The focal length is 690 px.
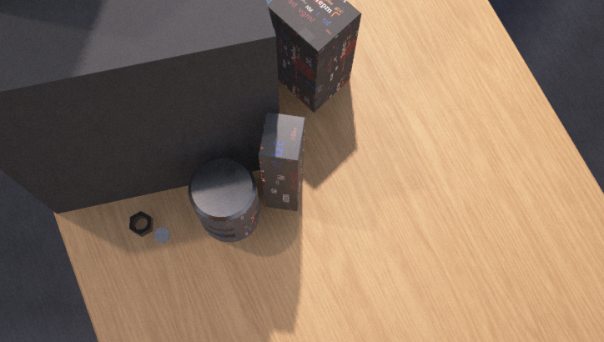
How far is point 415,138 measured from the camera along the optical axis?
87.9cm

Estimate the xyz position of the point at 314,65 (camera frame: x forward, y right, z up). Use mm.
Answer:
(767, 14, 117)

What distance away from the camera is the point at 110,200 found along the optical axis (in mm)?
841

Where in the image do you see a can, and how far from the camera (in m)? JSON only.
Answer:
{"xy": [225, 198], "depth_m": 0.736}

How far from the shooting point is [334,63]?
31.73 inches

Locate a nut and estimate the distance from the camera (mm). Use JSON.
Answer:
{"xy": [136, 218], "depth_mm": 832}

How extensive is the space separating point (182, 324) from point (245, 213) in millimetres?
168

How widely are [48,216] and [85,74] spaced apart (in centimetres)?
110.8

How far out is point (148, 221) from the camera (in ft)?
2.71

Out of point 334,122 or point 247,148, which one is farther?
point 334,122

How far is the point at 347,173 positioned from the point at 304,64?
155 mm

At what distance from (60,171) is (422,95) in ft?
1.50

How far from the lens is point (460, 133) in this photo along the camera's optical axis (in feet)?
2.89

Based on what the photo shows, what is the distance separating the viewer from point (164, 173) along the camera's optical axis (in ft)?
2.61

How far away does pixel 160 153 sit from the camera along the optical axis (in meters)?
0.74

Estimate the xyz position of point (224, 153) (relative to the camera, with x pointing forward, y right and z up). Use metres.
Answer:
(0.779, -0.087, 0.020)

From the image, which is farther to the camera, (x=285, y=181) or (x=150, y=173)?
(x=150, y=173)

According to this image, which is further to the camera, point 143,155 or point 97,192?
point 97,192

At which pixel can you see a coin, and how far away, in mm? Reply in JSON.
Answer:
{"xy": [162, 234], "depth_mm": 833}

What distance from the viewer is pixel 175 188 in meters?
0.85

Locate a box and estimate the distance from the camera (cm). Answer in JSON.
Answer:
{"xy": [282, 160], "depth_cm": 67.3}
